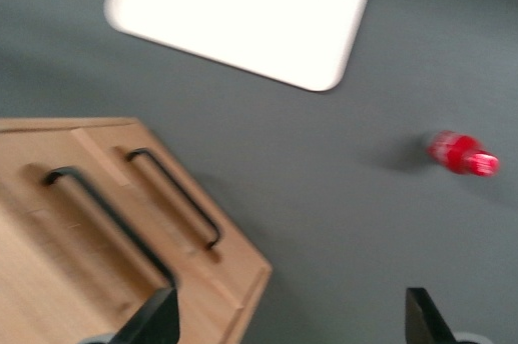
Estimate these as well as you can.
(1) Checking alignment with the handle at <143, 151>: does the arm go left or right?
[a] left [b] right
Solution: a
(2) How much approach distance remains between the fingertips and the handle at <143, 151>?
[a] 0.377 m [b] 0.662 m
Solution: a
